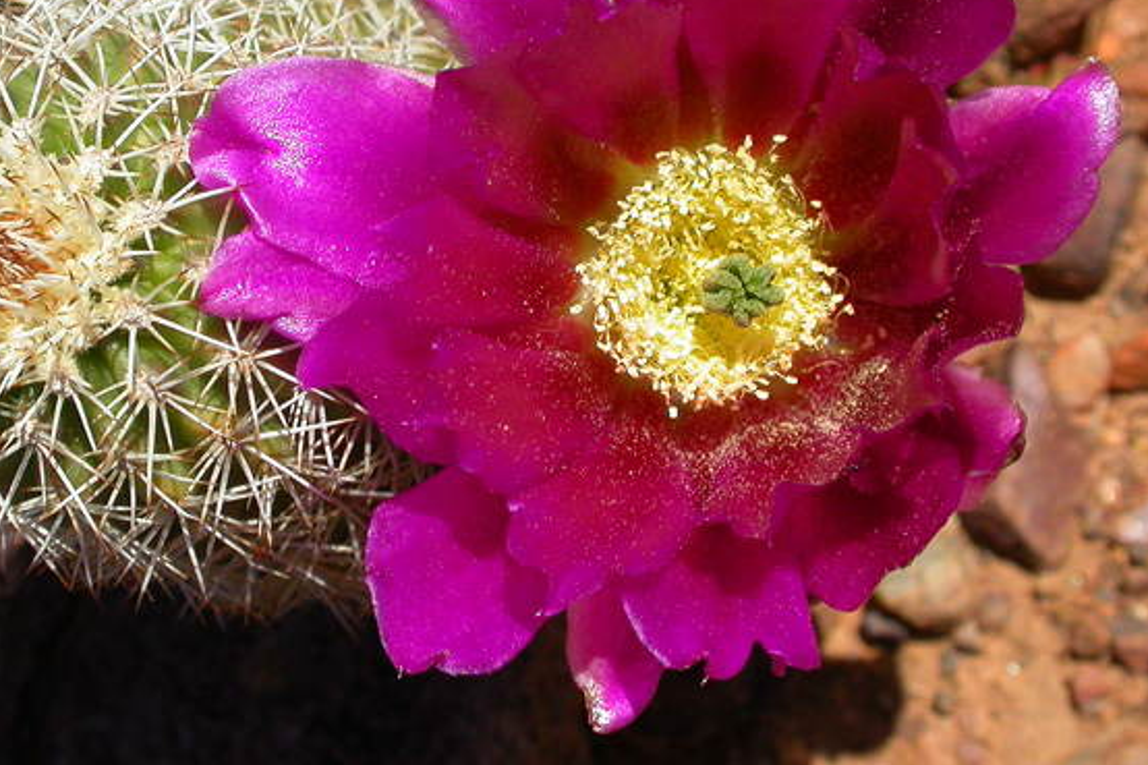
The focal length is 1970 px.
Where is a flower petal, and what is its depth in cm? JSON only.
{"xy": [759, 17], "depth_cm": 15.4}
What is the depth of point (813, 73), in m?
0.158
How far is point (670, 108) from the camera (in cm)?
16.5
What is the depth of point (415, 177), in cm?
15.6
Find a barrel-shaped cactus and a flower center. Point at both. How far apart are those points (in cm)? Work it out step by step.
Barrel-shaped cactus: pixel (94, 289), depth ≈ 15.9 cm
Flower center: pixel (709, 278), depth ≈ 16.7 cm
Difference across the image ≈ 5.1 cm
Depth difference = 16.7 - 15.9 = 0.8 cm
Straight-line distance = √(difference across the image² + depth difference²) = √(5.1² + 0.8²) = 5.2 cm
